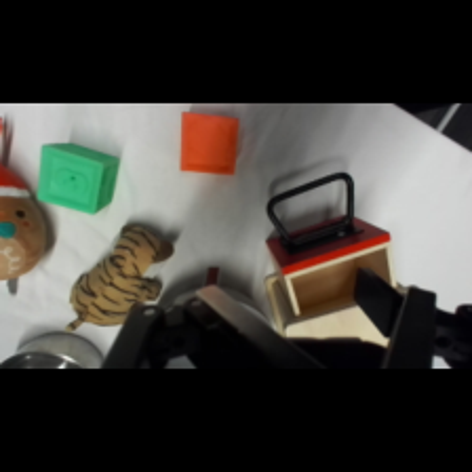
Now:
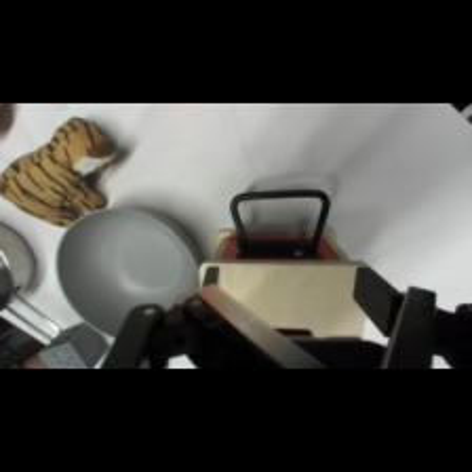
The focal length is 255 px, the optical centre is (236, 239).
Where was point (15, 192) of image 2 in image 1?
[96, 315]
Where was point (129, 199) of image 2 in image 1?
[182, 277]
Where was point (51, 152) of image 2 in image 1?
[120, 269]
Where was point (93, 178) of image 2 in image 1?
hidden
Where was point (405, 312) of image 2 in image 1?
on the gripper
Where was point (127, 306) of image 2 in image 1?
hidden
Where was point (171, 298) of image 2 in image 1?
hidden
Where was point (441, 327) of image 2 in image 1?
on the gripper
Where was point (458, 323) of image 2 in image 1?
on the gripper
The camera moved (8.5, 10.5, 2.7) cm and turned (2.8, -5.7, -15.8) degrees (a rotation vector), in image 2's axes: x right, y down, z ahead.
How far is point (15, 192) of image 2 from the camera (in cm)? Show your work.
In image 1: (96, 315)
Lens distortion: small
Without the rotation = (96, 315) rotated by (-2.8, 5.7, 15.8) degrees = (110, 288)
Shift in y = 288 - 192 = 96 px
Pixels from centre = 288 - 239 = 49 px
Depth = (focal length * move down - pixels from centre * move ahead) / shift = (255 * 10.5 - 49 * 2.7) / 96 = (2677.5 - 132.3) / 96 = 2545.2 / 96 = 26.5 cm
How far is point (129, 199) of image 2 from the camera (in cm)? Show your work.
In image 1: (182, 277)
Lens distortion: small
Without the rotation = (182, 277) rotated by (-2.8, 5.7, 15.8) degrees = (198, 276)
Shift in y = 276 - 199 = 77 px
Pixels from centre = 276 - 239 = 37 px
Depth = (focal length * move down - pixels from centre * move ahead) / shift = (255 * 10.5 - 37 * 2.7) / 77 = (2677.5 - 99.9) / 77 = 2577.6 / 77 = 33.5 cm
